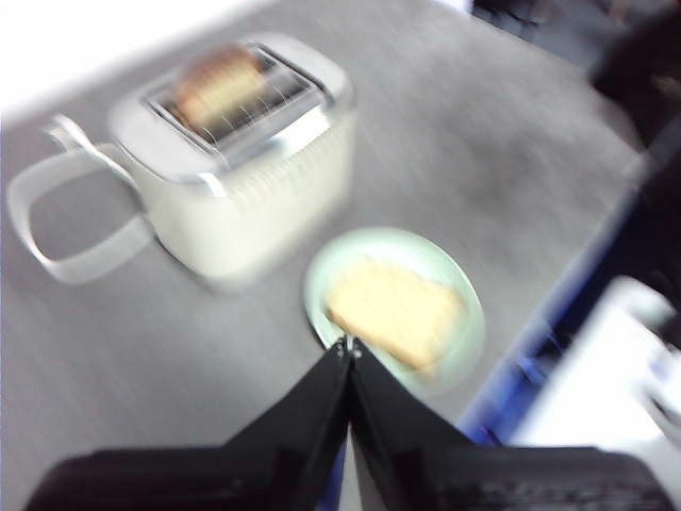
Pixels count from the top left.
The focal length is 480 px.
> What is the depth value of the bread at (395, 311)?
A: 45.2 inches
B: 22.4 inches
B: 22.4 inches
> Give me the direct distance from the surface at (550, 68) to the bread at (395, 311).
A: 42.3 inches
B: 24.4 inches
B: 24.4 inches
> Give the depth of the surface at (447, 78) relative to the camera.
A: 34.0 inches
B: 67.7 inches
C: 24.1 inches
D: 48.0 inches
A: 34.0 inches
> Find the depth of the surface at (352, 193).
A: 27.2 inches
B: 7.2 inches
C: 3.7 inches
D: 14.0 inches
A: 27.2 inches
